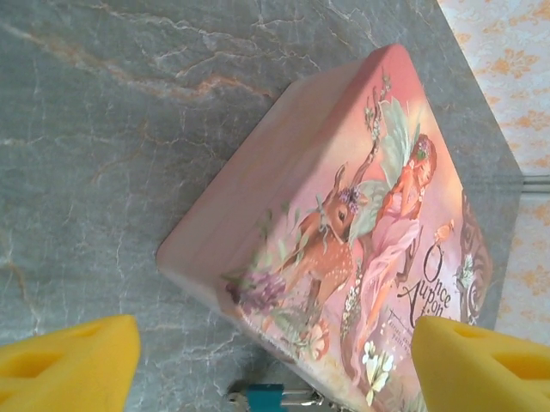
Lateral offset direction of the pink tin at [335, 233] relative to the TCP: left or right?
right
Along the gripper's forward direction, how far do the fingertips have left to the pink tin at [335, 233] in centimetres?
~7.3 centimetres
